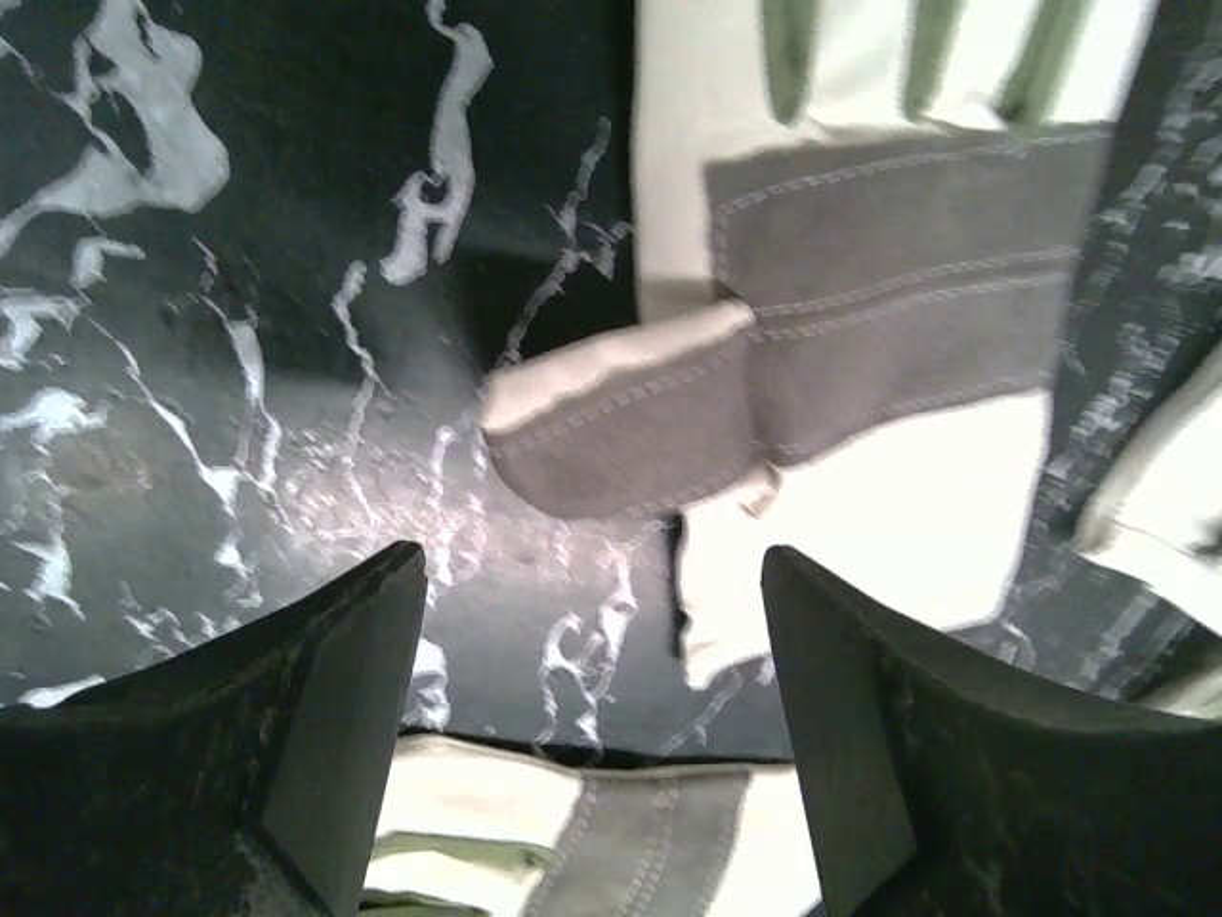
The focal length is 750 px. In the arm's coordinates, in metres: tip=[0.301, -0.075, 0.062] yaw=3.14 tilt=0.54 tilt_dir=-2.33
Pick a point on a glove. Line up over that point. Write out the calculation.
Glove: at (867, 172)
Going straight down, the gripper lands at: (554, 503)
Error right in the picture ≈ 0.084 m
Error up in the picture ≈ 0.065 m
Picture right, in the arm's axes = (cos(yaw), sin(yaw)) = (cos(3.14), sin(3.14)) = (-1.000, 0.002)
Picture up, in the arm's axes = (-sin(yaw), cos(yaw)) = (-0.002, -1.000)
Move = error right × picture right + error up × picture up = 0.084 × (-1.000, 0.002) + 0.065 × (-0.002, -1.000) = (-0.084, -0.065) m
New position = tip + move = (0.301, -0.075) + (-0.084, -0.065) = (0.217, -0.140) m
Distance to move = √((-0.084)² + (-0.065)²) = 0.106 m
Lined up before the move (within 0.02 m)? 0.106 ≥ 0.02, so no
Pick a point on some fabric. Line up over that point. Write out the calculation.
Fabric: at (493, 831)
Going straight down, the gripper lands at: (554, 503)
Error right in the picture ≈ -0.018 m
Error up in the picture ≈ -0.131 m
Picture right, in the arm's axes = (cos(yaw), sin(yaw)) = (cos(3.14), sin(3.14)) = (-1.000, 0.002)
Picture up, in the arm's axes = (-sin(yaw), cos(yaw)) = (-0.002, -1.000)
Move = error right × picture right + error up × picture up = -0.018 × (-1.000, 0.002) + (-0.131) × (-0.002, -1.000) = (0.018, 0.131) m
New position = tip + move = (0.301, -0.075) + (0.018, 0.131) = (0.319, 0.056) m
Distance to move = √(0.018² + 0.131²) = 0.132 m
Lined up before the move (within 0.02 m)? 0.132 ≥ 0.02, so no
